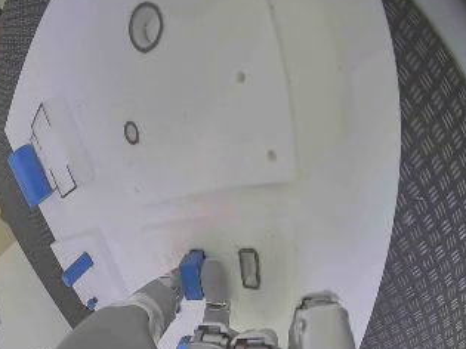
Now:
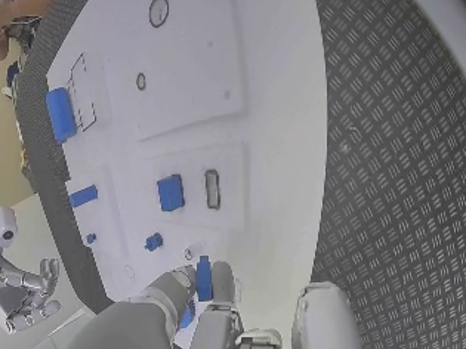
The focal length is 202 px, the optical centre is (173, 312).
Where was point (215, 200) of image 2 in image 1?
[253, 280]
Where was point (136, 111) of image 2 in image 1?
[130, 171]
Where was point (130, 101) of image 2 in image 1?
[119, 158]
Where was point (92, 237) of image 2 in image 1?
[93, 301]
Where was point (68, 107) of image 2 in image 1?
[38, 167]
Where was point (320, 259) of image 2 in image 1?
[368, 325]
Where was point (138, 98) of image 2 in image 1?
[130, 154]
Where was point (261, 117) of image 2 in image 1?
[316, 186]
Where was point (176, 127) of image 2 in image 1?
[194, 195]
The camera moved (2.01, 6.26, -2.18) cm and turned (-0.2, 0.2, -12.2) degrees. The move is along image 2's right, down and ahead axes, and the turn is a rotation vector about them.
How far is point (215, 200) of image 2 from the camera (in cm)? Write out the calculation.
In image 1: (253, 280)
Lens distortion: too large to triangulate
Depth by eye ≈ 14.1 cm
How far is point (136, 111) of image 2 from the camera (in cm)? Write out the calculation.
In image 1: (130, 171)
Lens distortion: too large to triangulate
Depth by eye ≈ 14.7 cm
